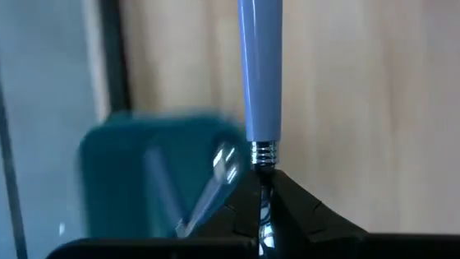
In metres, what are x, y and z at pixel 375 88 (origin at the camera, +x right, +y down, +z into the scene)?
(0.127, -0.036, 0.227)

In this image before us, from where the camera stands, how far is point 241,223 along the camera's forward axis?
0.206 ft

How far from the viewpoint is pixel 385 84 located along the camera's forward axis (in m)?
0.225

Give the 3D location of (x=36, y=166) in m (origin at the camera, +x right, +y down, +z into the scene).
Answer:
(-0.231, 0.044, 0.323)

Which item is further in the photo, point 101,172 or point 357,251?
point 101,172

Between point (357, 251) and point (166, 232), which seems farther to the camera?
point (166, 232)

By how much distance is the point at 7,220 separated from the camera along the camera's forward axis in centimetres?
34.0

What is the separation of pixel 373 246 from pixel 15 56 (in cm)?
40.4

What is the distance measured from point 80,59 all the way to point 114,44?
5.1 centimetres

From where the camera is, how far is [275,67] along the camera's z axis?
9.3cm

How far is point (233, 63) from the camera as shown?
0.257 meters

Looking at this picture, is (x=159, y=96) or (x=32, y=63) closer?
(x=159, y=96)

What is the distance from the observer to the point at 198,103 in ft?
0.878

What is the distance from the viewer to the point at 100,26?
0.271 meters

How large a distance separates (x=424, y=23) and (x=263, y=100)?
20.7 centimetres

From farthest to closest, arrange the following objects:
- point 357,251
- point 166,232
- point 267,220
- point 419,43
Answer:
point 166,232, point 419,43, point 267,220, point 357,251

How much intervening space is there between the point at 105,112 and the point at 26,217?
18.8 centimetres

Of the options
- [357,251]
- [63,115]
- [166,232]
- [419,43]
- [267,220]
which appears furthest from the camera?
[63,115]

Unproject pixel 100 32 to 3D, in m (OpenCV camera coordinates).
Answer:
(-0.130, -0.097, 0.272)

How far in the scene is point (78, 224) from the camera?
31.4 cm

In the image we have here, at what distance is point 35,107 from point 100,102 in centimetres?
10.2

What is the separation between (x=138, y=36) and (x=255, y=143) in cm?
23.3

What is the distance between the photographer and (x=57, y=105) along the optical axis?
1.012 feet
